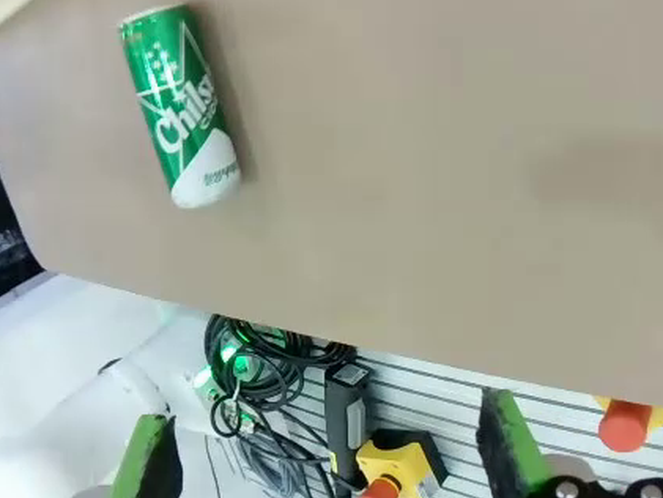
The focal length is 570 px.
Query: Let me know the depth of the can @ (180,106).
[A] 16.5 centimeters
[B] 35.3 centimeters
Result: [B]
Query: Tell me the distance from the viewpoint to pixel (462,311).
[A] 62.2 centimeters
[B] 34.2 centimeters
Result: [B]
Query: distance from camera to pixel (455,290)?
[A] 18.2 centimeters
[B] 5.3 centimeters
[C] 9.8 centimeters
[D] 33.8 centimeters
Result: [D]
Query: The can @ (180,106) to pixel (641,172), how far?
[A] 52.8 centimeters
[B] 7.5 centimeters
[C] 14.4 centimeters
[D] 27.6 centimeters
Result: [D]
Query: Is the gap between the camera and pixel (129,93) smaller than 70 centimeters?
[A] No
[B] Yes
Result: [B]
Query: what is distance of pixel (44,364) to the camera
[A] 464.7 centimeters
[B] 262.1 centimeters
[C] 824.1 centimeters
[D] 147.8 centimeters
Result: [D]
